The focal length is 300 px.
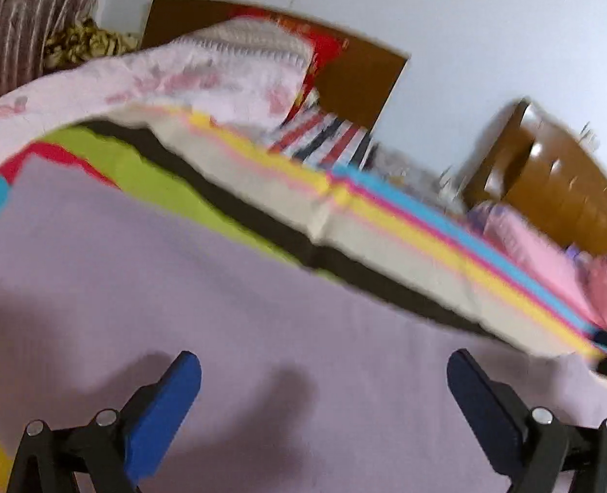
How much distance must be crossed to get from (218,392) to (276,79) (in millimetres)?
1008

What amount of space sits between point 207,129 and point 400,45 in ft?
4.240

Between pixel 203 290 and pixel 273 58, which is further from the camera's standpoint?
pixel 273 58

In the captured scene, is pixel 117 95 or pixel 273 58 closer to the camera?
pixel 117 95

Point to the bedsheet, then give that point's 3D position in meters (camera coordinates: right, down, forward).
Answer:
(278, 339), at (-0.015, 0.052, 0.163)

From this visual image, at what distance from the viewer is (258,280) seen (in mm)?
181

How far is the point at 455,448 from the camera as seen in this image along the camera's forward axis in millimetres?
144

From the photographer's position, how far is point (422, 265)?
30.9 cm

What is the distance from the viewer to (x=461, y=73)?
3.769 ft

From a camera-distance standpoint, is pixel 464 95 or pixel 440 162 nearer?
pixel 464 95

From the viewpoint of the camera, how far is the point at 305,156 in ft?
3.004

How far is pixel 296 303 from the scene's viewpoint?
18.2cm

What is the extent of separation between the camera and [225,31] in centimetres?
97.5

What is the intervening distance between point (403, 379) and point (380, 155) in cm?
128.6

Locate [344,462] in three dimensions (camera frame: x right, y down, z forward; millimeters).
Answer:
(19, 109, 122)

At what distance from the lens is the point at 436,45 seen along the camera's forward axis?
3.631ft

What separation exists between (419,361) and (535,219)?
1.593 m

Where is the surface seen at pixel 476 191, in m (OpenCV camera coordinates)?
(0.875, -0.296, 1.341)
